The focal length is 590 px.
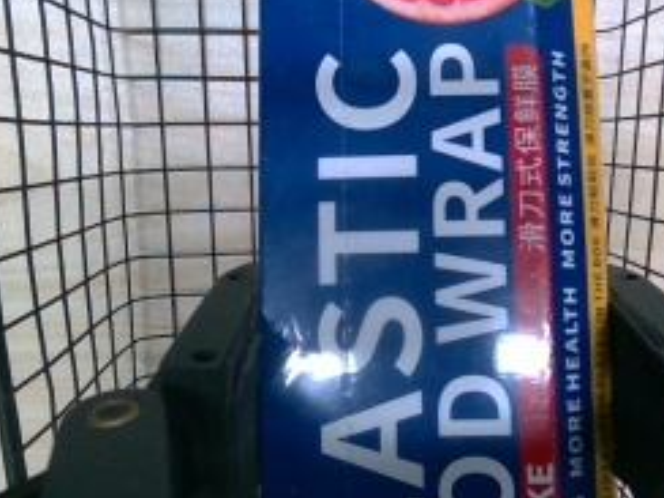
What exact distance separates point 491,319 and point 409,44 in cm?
3.8

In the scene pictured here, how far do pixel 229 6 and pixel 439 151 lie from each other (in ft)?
0.390

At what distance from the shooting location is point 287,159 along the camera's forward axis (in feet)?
0.263

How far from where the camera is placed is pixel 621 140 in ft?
0.599

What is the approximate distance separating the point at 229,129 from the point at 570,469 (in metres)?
0.139

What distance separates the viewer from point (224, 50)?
0.176 metres

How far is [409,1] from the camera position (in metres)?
0.079

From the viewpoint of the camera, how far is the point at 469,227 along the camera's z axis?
77mm

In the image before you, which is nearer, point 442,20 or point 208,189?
point 442,20

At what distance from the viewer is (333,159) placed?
79 mm

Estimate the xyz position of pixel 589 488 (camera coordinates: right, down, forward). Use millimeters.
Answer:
(33, 31, 74)

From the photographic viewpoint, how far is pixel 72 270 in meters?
0.183

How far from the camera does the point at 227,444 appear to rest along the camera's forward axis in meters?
0.072

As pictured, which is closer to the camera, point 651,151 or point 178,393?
point 178,393

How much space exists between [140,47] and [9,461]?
4.55 inches

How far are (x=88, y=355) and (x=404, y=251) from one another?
140mm

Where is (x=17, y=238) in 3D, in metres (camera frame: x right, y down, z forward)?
(-0.095, -0.003, 0.186)

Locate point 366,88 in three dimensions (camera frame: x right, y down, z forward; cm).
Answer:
(0.5, -2.1, 7.9)

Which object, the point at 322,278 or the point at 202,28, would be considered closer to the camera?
the point at 322,278

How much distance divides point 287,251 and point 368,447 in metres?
0.028

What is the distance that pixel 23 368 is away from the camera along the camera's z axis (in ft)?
0.625
